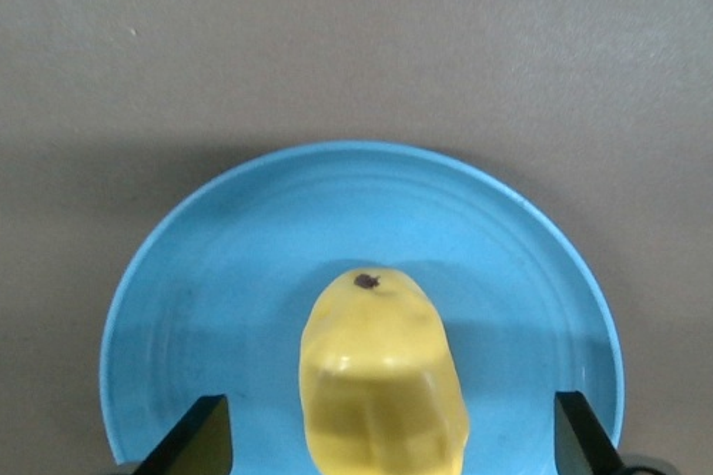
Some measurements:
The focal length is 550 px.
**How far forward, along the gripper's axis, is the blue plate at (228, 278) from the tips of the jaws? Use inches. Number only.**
2.2

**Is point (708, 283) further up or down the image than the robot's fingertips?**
up

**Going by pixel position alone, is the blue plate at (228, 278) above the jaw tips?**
yes

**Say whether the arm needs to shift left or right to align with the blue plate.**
left

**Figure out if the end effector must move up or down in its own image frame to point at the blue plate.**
up

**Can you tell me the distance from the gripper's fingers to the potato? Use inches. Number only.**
0.2

